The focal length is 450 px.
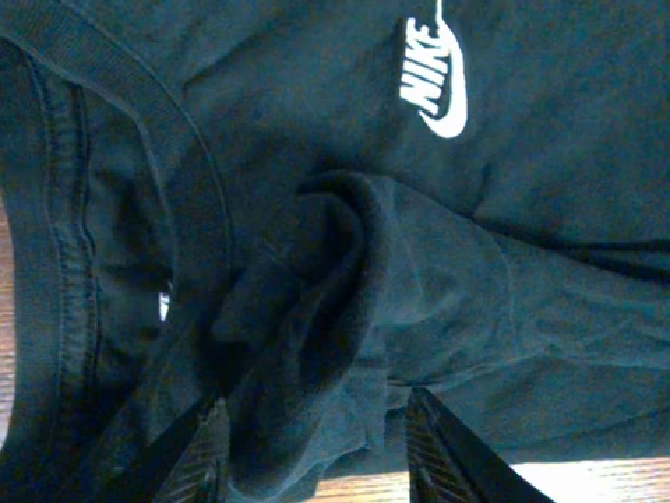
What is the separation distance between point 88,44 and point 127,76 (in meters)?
0.013

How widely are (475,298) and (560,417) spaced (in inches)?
2.37

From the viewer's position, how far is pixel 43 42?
12.1cm

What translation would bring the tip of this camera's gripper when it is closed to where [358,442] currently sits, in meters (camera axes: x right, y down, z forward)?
(0.011, 0.029, 0.055)

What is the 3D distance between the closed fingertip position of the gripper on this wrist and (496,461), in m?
0.041

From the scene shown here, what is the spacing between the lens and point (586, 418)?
172 mm

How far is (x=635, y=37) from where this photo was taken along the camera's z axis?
0.547 ft

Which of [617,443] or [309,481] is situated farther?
[617,443]

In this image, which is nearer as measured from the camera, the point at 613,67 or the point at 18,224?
the point at 18,224

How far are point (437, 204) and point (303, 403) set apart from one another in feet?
0.254

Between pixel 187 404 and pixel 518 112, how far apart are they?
0.481ft

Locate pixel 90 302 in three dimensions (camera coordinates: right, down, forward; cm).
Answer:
(-7.6, 1.6, 13.7)

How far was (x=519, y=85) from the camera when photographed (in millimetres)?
160

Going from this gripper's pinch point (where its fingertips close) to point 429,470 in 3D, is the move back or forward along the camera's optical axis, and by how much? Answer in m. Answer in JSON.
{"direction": "back", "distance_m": 0.018}

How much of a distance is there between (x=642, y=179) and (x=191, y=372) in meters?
0.174

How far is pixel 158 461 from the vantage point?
64 millimetres

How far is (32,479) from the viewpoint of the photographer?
134 mm

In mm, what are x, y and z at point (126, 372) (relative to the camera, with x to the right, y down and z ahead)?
(-66, 38, 141)

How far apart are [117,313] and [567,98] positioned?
0.170 meters

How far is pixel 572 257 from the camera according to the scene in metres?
0.166

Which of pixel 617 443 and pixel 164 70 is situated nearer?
pixel 164 70

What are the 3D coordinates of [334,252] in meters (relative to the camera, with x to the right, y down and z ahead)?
(0.000, 0.000, 0.139)

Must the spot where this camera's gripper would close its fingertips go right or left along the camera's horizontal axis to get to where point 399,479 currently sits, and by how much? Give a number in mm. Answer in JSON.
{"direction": "right", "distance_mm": 27}

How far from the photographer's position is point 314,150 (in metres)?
0.147

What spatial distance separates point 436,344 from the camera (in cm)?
15.5
